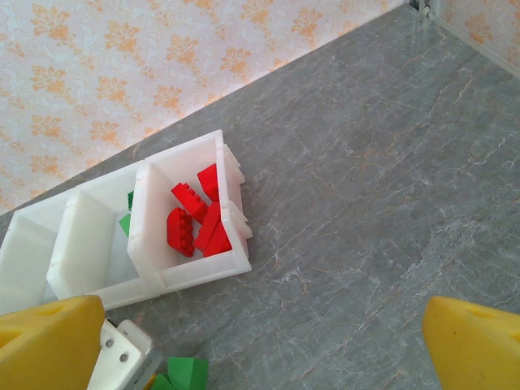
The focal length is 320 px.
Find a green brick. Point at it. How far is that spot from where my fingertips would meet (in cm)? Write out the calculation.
Where the fingertips would meet: pixel (264, 311), depth: about 9.3 cm
Green brick: pixel (187, 371), depth: about 31.8 cm
Forward = object depth - fingertip depth = 31.8 - 9.3 = 22.5 cm
Right of the fingertips: about -7.7 cm
Down from the fingertips: about 14.6 cm
Straight-line distance = sqrt(forward^2 + right^2 + down^2) = sqrt(22.5^2 + (-7.7)^2 + 14.6^2) = 27.9 cm
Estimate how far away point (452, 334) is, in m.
0.080
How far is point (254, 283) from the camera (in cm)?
37.4
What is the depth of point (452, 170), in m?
0.360
